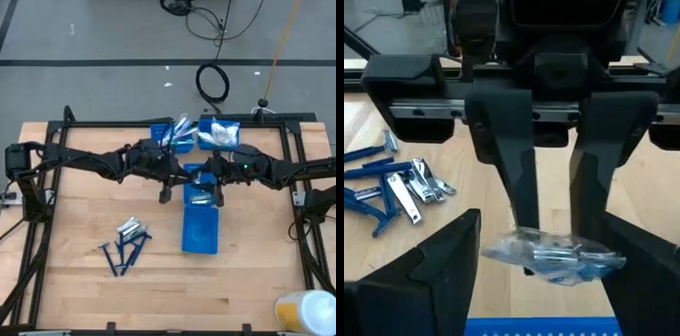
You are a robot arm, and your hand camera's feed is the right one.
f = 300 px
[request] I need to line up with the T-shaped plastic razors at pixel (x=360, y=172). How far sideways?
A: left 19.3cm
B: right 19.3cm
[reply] A
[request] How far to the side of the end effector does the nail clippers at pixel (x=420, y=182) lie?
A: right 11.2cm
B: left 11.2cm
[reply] B
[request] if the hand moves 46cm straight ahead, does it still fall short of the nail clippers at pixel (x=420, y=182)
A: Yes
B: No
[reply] B
